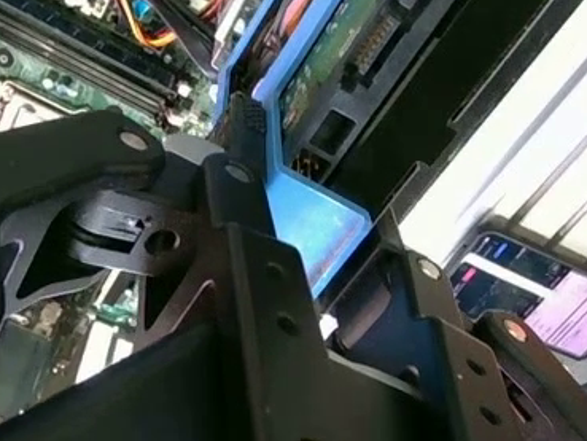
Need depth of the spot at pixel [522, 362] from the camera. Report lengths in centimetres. around 11.3 centimetres
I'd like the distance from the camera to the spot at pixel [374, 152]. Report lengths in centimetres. around 13.9 centimetres
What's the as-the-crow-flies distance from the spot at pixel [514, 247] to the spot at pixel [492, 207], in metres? around 0.035 metres
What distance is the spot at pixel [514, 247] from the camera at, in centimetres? around 48.1 centimetres
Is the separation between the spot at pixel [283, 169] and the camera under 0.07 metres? no
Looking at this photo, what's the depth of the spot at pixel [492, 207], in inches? around 18.8 inches
